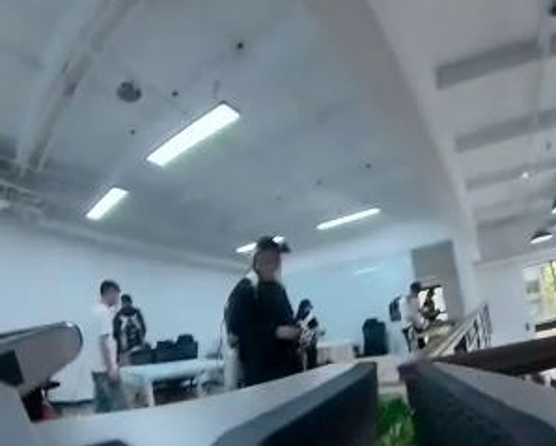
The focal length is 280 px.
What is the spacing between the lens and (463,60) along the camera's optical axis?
8.141 feet

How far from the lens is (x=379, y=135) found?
153.24 inches

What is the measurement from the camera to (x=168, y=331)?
588.3 cm

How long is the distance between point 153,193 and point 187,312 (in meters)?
2.595

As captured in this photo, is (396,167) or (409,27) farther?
(396,167)

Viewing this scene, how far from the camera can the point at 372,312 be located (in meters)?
5.496

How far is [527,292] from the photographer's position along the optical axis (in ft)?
16.057

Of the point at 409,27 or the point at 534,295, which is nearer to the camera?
the point at 409,27

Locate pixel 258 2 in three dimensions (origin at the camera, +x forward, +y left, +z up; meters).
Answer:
(2.195, 0.309, 1.873)

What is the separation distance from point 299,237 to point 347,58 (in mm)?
5933

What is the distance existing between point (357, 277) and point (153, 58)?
514.3 centimetres

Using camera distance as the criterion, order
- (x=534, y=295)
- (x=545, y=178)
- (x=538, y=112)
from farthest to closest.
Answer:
1. (x=534, y=295)
2. (x=545, y=178)
3. (x=538, y=112)

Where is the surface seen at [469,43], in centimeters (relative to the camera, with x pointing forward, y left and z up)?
(224.3, -188.2, 201.7)

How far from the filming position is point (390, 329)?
16.718 ft

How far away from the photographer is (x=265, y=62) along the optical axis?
2.848m

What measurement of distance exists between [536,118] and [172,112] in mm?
5116

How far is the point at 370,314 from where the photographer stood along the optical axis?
551.3 cm

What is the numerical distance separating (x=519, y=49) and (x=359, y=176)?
3.403m

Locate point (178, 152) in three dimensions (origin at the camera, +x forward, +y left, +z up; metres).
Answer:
(2.880, 0.997, 0.677)

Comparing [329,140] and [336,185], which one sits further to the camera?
[336,185]

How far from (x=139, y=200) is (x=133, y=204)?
0.131m

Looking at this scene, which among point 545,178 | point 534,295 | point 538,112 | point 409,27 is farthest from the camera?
point 534,295

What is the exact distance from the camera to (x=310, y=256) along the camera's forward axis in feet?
21.677
